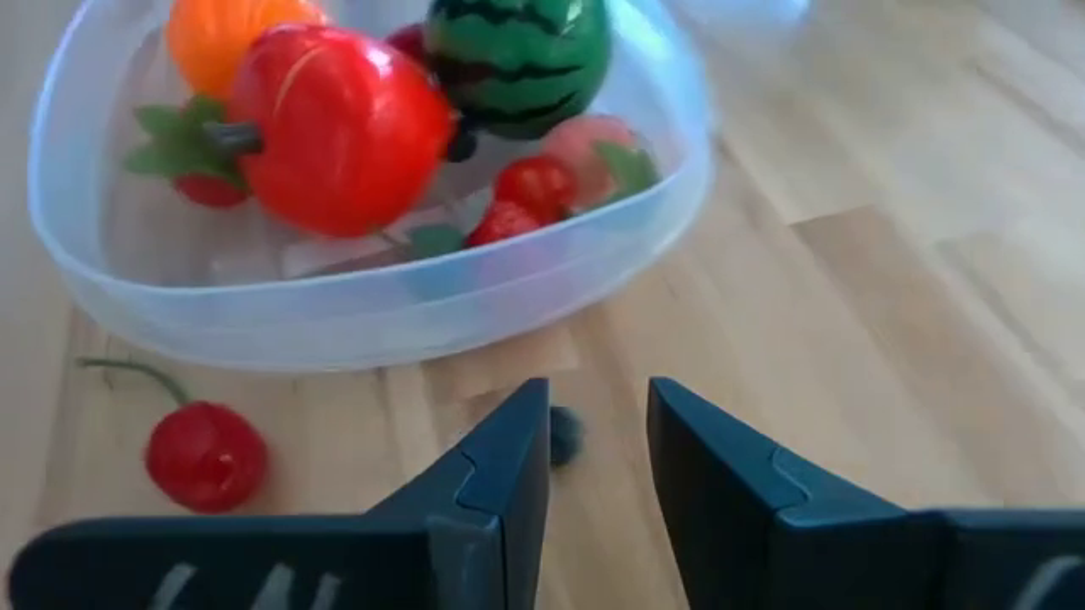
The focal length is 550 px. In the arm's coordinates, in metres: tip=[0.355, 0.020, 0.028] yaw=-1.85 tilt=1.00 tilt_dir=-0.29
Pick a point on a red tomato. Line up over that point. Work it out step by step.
Red tomato: at (341, 126)
Where the gripper would land: (589, 473)
Gap right in the picture ≈ -0.062 m
Gap up in the picture ≈ 0.068 m
Picture right, in the arm's axes = (cos(yaw), sin(yaw)) = (cos(-1.85), sin(-1.85)) = (-0.276, -0.961)
Picture up, in the arm's axes = (-sin(yaw), cos(yaw)) = (0.961, -0.276)
Move = gap right × picture right + gap up × picture up = -0.062 × (-0.276, -0.961) + 0.068 × (0.961, -0.276) = (0.082, 0.041) m
Target = tip + move = (0.355, 0.020) + (0.082, 0.041) = (0.437, 0.061) m
Distance to move = √(0.082² + 0.041²) = 0.092 m
Lined up before the move (within 0.02 m)? 0.092 ≥ 0.02, so no
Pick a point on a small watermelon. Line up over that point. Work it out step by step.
Small watermelon: at (512, 60)
Where the gripper would land: (589, 473)
Gap right in the picture ≈ -0.021 m
Gap up in the picture ≈ 0.099 m
Picture right, in the arm's axes = (cos(yaw), sin(yaw)) = (cos(-1.85), sin(-1.85)) = (-0.276, -0.961)
Picture up, in the arm's axes = (-sin(yaw), cos(yaw)) = (0.961, -0.276)
Move = gap right × picture right + gap up × picture up = -0.021 × (-0.276, -0.961) + 0.099 × (0.961, -0.276) = (0.101, -0.007) m
Target = tip + move = (0.355, 0.020) + (0.101, -0.007) = (0.456, 0.013) m
Distance to move = √(0.101² + (-0.007)²) = 0.101 m
Lined up before the move (within 0.02 m)? 0.101 ≥ 0.02, so no
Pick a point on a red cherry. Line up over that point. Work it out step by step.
Red cherry: at (205, 456)
Where the gripper would land: (589, 473)
Gap right in the picture ≈ -0.087 m
Gap up in the picture ≈ -0.004 m
Picture right, in the arm's axes = (cos(yaw), sin(yaw)) = (cos(-1.85), sin(-1.85)) = (-0.276, -0.961)
Picture up, in the arm's axes = (-sin(yaw), cos(yaw)) = (0.961, -0.276)
Move = gap right × picture right + gap up × picture up = -0.087 × (-0.276, -0.961) + (-0.004) × (0.961, -0.276) = (0.020, 0.085) m
Target = tip + move = (0.355, 0.020) + (0.020, 0.085) = (0.375, 0.105) m
Distance to move = √(0.020² + 0.085²) = 0.087 m
Lined up before the move (within 0.02 m)? 0.087 ≥ 0.02, so no
